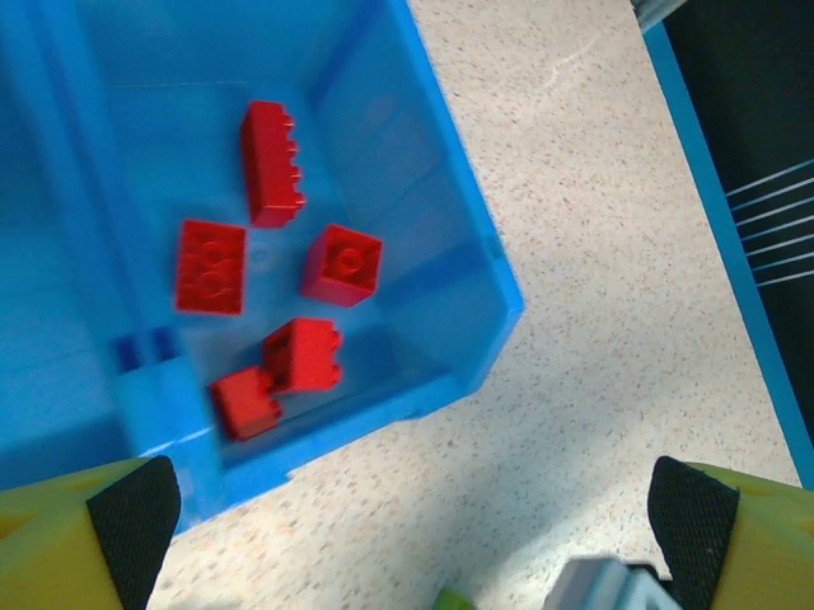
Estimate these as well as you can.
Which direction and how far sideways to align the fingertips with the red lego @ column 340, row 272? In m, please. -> 0.04 m left
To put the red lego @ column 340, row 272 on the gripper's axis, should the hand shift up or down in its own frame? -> down
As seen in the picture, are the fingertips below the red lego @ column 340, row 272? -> yes
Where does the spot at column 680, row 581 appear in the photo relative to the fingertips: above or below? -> below
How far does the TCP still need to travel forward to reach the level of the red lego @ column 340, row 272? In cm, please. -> 18 cm
